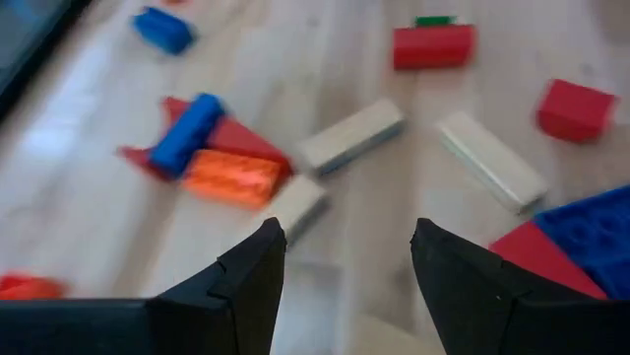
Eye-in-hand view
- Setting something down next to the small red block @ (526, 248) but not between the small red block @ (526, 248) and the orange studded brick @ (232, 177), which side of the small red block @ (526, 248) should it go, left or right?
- Right
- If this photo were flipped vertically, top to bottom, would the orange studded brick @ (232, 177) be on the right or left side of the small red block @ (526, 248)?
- Left
